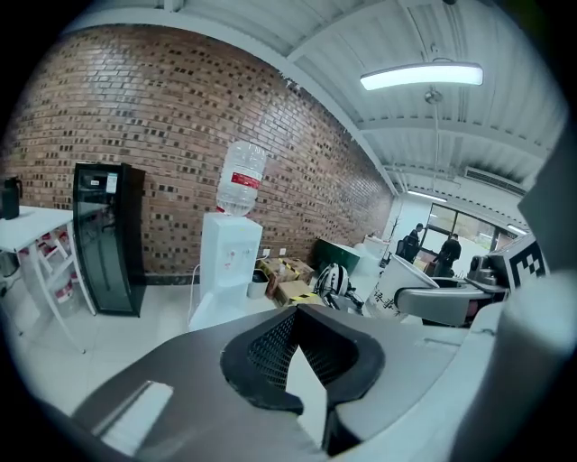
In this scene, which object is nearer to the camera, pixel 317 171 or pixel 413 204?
pixel 317 171

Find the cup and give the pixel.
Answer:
(402, 281)

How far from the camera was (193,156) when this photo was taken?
0.858m

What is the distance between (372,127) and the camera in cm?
170.4

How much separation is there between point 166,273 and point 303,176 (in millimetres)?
1770

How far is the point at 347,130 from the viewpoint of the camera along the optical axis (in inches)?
67.54

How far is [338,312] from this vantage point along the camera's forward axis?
89 millimetres

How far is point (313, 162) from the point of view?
1560 millimetres

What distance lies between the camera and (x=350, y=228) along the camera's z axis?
262.6 cm

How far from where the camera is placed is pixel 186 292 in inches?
40.02

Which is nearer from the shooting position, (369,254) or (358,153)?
(358,153)

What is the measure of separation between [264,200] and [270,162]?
1.276 feet

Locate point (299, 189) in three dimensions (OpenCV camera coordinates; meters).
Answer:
(0.110, -0.501, 1.582)

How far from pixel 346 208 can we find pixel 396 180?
2897mm

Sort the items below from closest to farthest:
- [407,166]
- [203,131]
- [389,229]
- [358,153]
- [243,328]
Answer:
[243,328]
[203,131]
[358,153]
[407,166]
[389,229]

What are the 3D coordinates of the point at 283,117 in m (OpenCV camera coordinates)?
(-0.071, -1.165, 1.148)

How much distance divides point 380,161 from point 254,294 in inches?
150.76

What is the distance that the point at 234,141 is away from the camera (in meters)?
0.998
